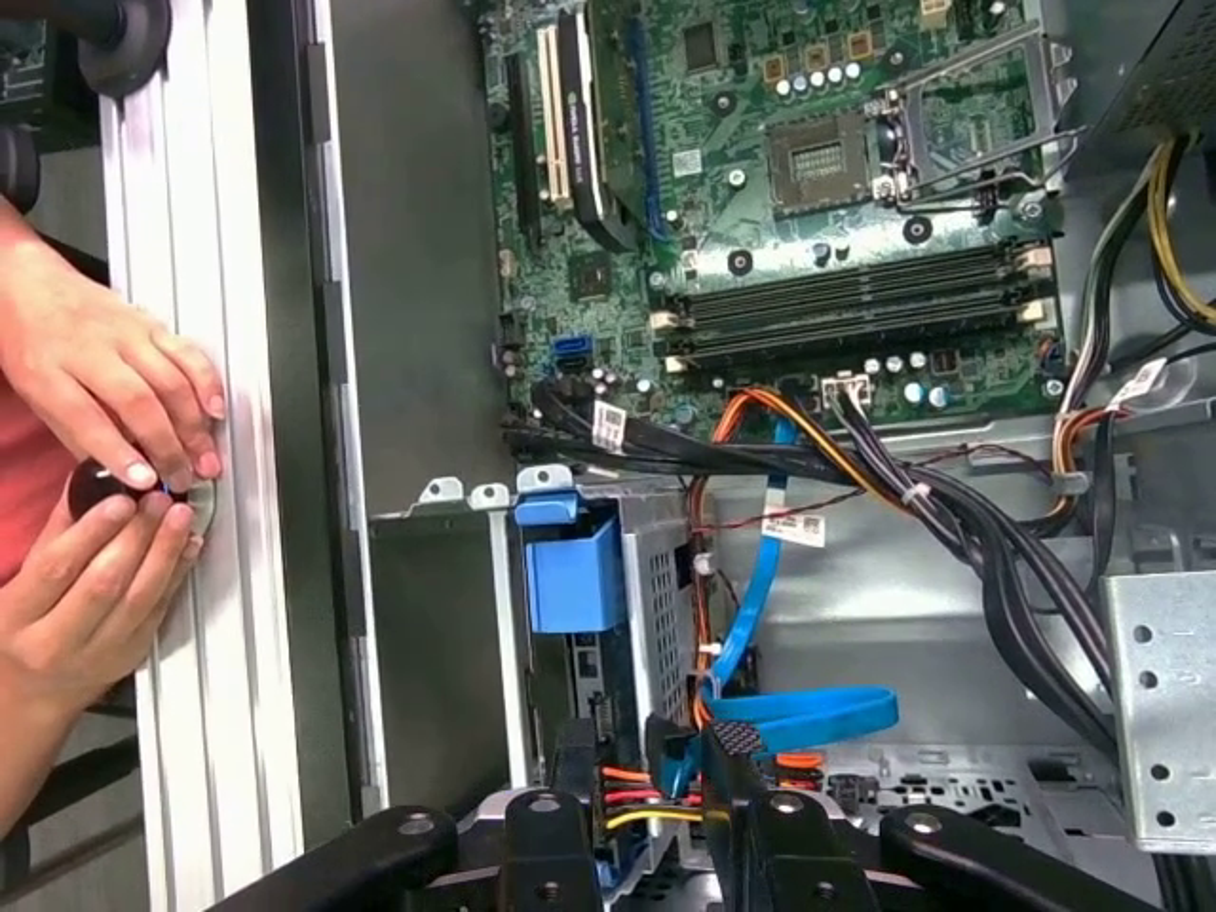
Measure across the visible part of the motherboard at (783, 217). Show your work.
Real size ≈ 25.3 cm
Edges: (496, 217), (1057, 217)
Size in pixels = 1057 − 496 = 561 px
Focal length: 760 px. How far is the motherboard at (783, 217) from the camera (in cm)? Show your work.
Depth = focal length × real size / size in pixels = 760 × 25.3 / 561 = 34.3 cm
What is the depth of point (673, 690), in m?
0.25
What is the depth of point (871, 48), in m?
0.32
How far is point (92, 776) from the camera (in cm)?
80.2
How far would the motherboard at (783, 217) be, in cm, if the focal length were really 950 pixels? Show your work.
Depth = focal length × real size / size in pixels = 950 × 25.3 / 561 = 42.8 cm
